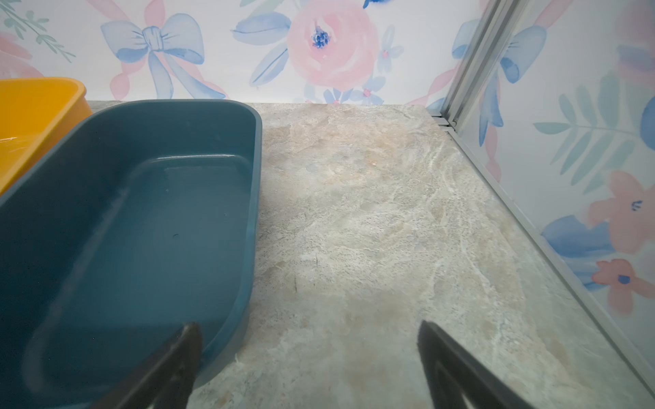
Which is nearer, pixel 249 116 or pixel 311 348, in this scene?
pixel 311 348

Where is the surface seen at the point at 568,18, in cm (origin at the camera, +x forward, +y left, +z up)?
(26.5, -29.8, 20.0)

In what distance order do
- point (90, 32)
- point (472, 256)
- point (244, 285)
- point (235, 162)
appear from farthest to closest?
point (90, 32)
point (235, 162)
point (472, 256)
point (244, 285)

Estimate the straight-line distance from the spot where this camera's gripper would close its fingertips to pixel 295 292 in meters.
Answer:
0.092

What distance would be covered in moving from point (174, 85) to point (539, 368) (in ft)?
1.782

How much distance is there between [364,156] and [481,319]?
200 mm

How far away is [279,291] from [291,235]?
5.1 centimetres

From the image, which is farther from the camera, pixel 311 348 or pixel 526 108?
pixel 526 108

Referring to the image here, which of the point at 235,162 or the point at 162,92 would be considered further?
the point at 162,92

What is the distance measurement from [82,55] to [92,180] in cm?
28.5

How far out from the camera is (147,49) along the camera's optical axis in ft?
1.163

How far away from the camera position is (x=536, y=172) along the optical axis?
298mm

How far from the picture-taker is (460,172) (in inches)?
11.46

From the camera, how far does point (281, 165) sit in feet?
0.932

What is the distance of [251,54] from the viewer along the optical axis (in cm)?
36.6

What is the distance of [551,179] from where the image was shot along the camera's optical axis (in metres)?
0.281

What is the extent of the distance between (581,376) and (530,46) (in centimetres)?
35.8

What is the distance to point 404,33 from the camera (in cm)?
35.6

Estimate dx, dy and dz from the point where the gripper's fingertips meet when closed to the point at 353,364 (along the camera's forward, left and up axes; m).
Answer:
(0.062, -0.031, -0.052)

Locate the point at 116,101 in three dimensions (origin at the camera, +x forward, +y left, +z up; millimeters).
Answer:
(401, 339, 169)

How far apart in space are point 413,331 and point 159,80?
0.486 m

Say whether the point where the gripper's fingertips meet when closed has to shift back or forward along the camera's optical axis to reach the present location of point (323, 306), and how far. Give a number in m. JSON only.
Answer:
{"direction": "forward", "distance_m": 0.085}

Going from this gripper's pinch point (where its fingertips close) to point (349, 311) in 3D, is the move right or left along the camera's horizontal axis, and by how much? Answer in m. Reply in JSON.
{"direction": "right", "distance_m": 0.031}

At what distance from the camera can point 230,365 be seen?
15.3 cm

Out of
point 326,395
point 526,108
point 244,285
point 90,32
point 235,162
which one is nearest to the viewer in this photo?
point 244,285

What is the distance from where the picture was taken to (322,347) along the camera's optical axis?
16.1 centimetres

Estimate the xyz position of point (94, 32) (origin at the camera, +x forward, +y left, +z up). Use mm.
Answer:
(336, 316, 238)
